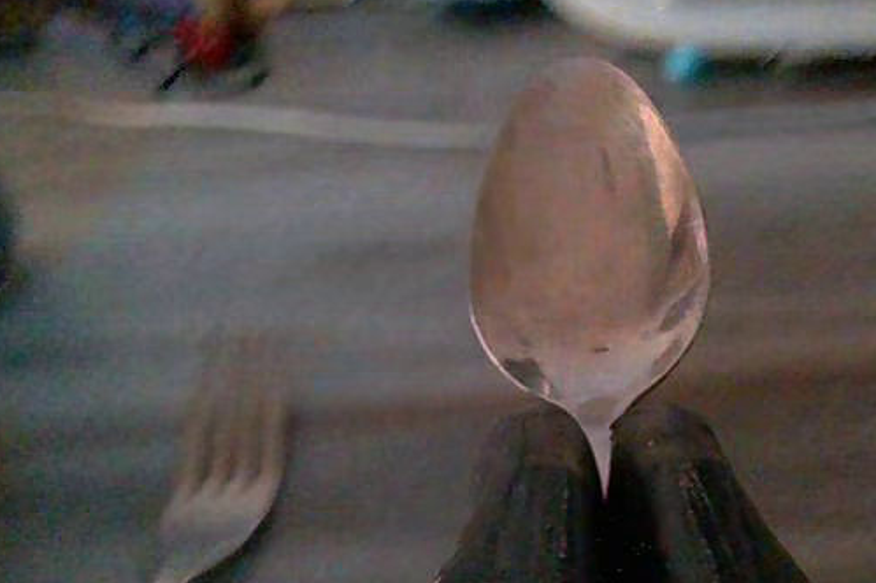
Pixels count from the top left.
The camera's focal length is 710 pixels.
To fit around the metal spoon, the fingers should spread 1.7 inches.
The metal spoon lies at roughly 4.8 inches from the camera.
